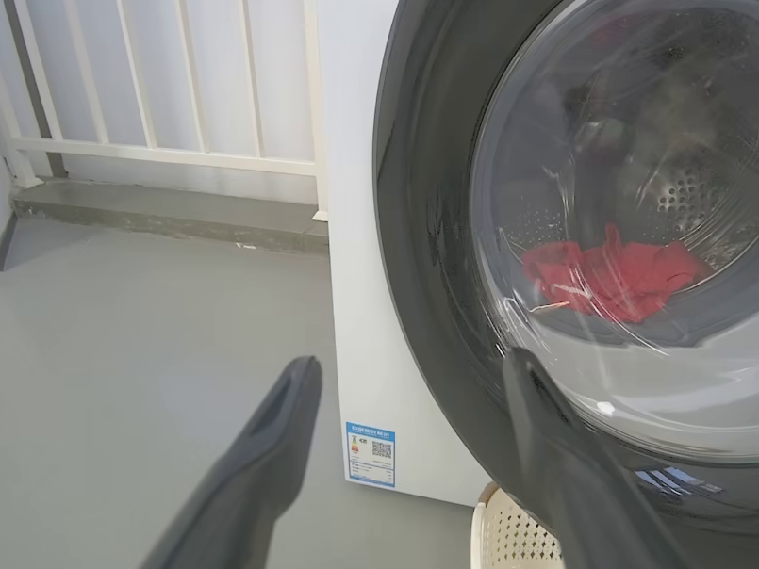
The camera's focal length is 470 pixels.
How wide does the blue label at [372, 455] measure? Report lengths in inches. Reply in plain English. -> The real-world width of the blue label at [372, 455] is close to 2.4 inches.
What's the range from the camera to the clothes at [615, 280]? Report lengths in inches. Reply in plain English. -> From the lens, the clothes at [615, 280] is about 17.6 inches away.
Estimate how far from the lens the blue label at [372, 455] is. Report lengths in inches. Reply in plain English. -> Along the camera's viewing axis, the blue label at [372, 455] is 22.0 inches out.
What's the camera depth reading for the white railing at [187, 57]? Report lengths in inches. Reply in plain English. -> In camera coordinates, the white railing at [187, 57] has a depth of 39.8 inches.
